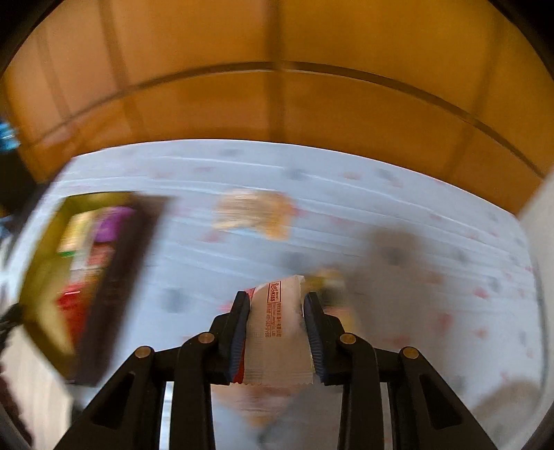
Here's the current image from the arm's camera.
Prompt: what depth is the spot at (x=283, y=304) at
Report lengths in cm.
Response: about 11.1 centimeters

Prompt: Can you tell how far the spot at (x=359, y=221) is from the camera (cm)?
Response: about 28.5 centimeters

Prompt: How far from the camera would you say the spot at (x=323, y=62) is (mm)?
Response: about 256 millimeters

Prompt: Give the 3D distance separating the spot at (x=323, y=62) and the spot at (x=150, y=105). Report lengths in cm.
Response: about 40.1 centimeters

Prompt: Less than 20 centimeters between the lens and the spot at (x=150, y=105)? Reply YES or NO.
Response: NO

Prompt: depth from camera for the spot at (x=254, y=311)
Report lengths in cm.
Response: about 11.0 centimeters

